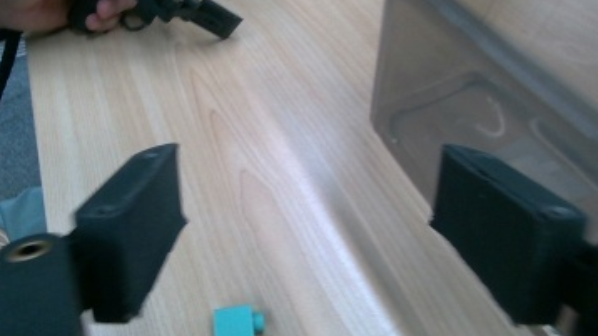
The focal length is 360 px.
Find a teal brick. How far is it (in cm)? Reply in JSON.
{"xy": [236, 325], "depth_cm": 18.0}
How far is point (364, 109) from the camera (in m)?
0.275
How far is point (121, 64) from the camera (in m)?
0.311
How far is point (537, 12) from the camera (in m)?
0.334
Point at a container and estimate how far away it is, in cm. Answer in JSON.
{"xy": [510, 69], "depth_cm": 11.8}
